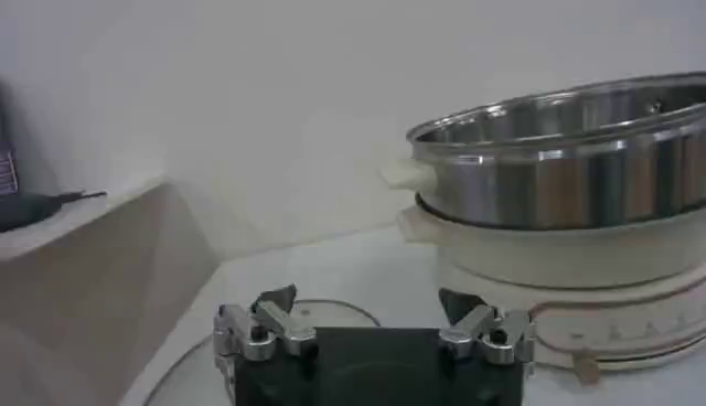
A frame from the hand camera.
Input: Is the steamer at (x=575, y=166) farther from the camera than the point at (x=539, y=324), or is it the other way around?
Output: The point at (x=539, y=324)
Input: Work out how much farther the point at (x=143, y=115) lies from the camera than the point at (x=614, y=244) does.
Output: 43.2 centimeters
Input: Looking at this photo, would you say the point at (x=273, y=143) is nearer to the camera than the point at (x=618, y=284)? True or false?
Output: False
Input: What depth does the camera see the point at (x=204, y=323) at?
Output: 55.0 centimeters
Input: The point at (x=204, y=323) from the steamer at (x=575, y=166), distance?
Output: 52.6 centimeters
